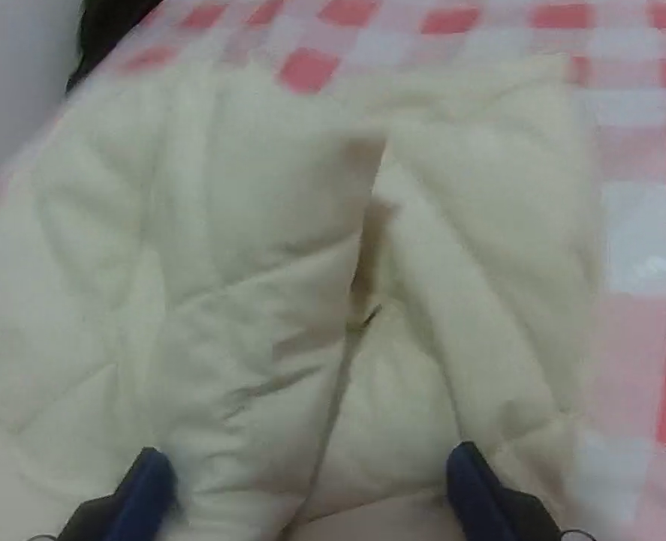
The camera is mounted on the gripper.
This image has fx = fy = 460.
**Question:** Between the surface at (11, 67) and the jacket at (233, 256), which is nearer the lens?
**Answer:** the jacket at (233, 256)

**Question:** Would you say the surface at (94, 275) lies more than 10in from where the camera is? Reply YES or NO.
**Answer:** NO

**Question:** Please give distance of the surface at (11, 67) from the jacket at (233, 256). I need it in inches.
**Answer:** 28.3in

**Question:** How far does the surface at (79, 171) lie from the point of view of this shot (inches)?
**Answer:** 5.5in

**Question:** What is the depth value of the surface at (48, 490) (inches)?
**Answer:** 4.0in

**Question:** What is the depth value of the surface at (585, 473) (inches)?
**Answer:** 4.2in

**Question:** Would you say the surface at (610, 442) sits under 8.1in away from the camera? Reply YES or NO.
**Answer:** YES

